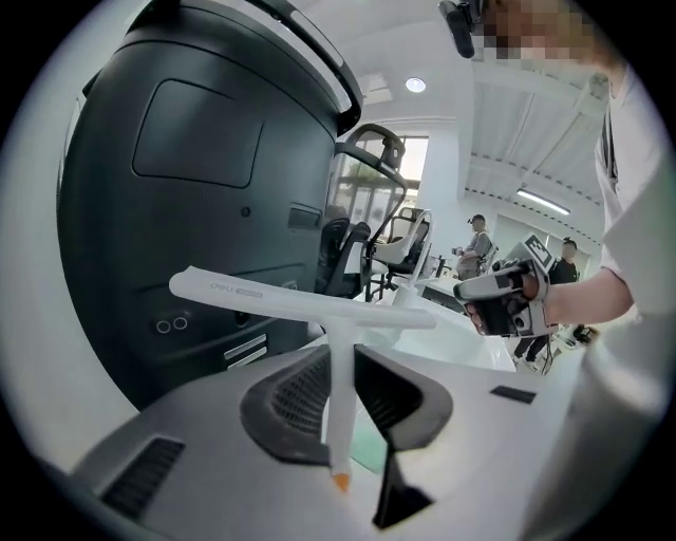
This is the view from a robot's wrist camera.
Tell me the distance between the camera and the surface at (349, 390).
Roughly 0.098m

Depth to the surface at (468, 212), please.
Roughly 3.304m

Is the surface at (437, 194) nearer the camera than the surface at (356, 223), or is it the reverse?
The surface at (356, 223)

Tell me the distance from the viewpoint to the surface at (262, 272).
Roughly 0.270m

